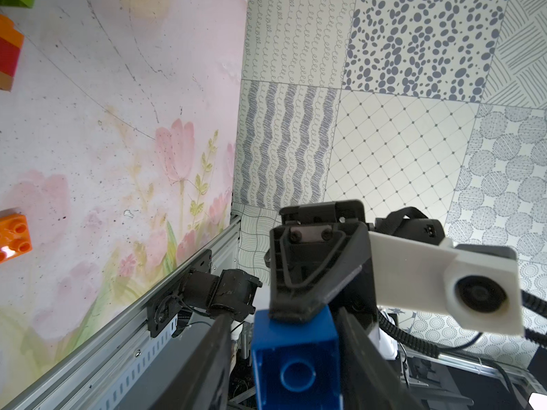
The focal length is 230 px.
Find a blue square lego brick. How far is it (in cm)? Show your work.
Pixel: (295, 350)
Edge pixels: (253, 362), (339, 357)
Size in the image = √((339 − 253)² + (362 − 357)²) = 86 px
Actual size ≈ 3.0 cm
Distance from the camera = focal length × actual size / size in the image = 230 × 3.0 / 86 = 8.0 cm
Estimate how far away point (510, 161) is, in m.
0.568
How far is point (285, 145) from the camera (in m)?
0.695
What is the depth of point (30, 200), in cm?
20.5
